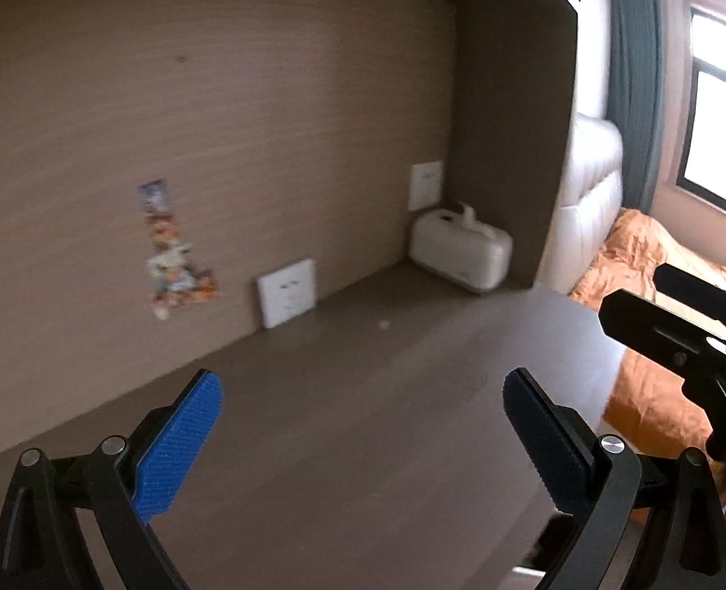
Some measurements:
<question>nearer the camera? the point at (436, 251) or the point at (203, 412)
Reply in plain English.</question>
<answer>Of the point at (436, 251) and the point at (203, 412), the lower depth value goes to the point at (203, 412).</answer>
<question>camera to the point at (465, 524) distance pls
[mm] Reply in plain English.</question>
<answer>In this image, the depth of the point at (465, 524) is roughly 257 mm.</answer>
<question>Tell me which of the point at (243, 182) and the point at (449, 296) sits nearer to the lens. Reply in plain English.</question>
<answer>Between the point at (449, 296) and the point at (243, 182), the nearer to the camera turns out to be the point at (243, 182).</answer>
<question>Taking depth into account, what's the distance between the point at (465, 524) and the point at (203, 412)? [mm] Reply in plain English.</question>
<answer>Going straight from the point at (465, 524) to the point at (203, 412) covers 282 mm.</answer>
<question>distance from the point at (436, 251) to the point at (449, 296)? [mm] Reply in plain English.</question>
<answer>Measured point to point, the point at (436, 251) and the point at (449, 296) are 85 mm apart.</answer>
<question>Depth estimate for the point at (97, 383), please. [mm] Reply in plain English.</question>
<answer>The camera sees the point at (97, 383) at a depth of 324 mm.</answer>
